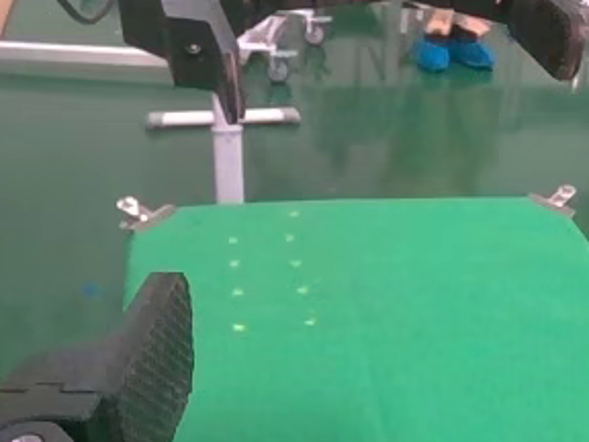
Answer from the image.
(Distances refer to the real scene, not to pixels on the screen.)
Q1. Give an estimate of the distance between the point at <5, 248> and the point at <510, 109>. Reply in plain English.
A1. roughly 1.80 m

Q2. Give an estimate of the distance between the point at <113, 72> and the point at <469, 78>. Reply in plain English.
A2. roughly 1.32 m

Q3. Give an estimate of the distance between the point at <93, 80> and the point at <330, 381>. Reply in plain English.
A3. roughly 2.47 m

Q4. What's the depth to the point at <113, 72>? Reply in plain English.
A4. Its depth is about 3.25 m.

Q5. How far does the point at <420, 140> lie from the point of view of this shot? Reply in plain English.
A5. 3.02 m, roughly.

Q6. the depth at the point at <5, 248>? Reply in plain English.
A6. The depth is 2.27 m.

